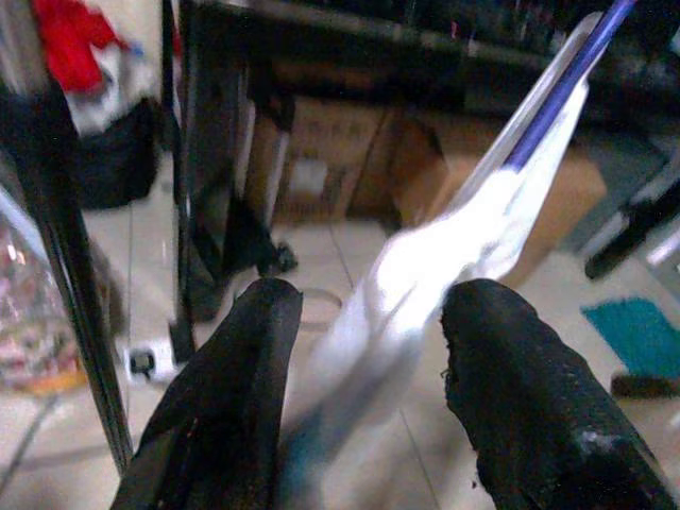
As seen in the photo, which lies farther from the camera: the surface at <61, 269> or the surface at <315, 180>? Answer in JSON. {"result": "surface at <315, 180>"}
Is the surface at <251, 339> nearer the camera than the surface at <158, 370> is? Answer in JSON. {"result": true}
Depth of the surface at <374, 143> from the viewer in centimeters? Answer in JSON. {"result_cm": 112}
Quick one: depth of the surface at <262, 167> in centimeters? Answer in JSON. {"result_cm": 102}
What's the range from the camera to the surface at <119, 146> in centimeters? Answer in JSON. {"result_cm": 101}
